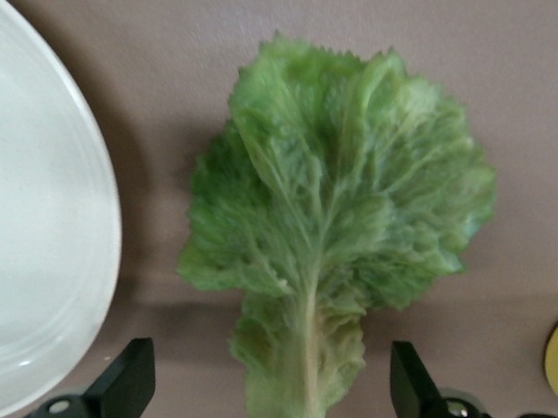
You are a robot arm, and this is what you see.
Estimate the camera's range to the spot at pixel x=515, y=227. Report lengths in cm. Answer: 16.8 cm
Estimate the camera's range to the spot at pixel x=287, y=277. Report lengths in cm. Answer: 15.9 cm
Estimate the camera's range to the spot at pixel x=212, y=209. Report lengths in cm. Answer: 16.7 cm
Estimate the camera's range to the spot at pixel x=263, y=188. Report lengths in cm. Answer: 16.0 cm
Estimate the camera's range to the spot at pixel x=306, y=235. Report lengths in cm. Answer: 15.4 cm
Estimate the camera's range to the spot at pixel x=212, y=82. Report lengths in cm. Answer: 16.2 cm
